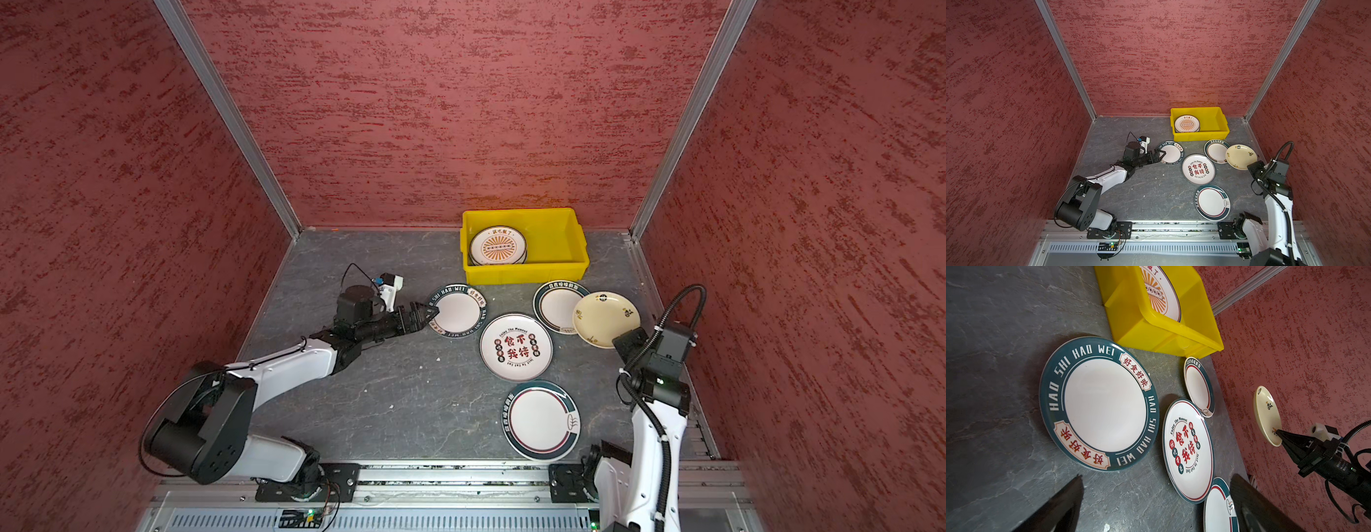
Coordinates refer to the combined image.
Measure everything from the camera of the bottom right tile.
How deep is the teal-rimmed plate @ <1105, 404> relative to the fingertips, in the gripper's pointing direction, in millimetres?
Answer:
About 130 mm, forward only.
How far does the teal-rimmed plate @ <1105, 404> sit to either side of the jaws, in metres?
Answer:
0.076 m left to line up with the teal-rimmed plate @ <1105, 404>.
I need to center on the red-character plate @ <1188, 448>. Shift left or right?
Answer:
Right!
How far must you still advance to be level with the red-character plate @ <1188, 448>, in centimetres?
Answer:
19.7 cm from the fingertips.
